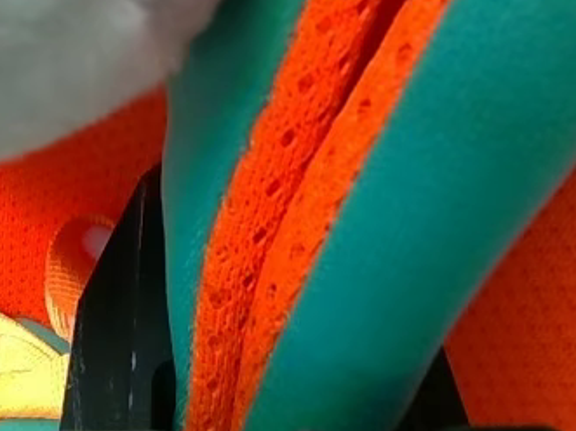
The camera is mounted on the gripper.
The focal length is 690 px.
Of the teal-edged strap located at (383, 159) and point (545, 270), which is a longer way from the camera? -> point (545, 270)
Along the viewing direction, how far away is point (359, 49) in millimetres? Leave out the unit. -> 62
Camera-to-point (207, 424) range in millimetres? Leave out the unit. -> 75
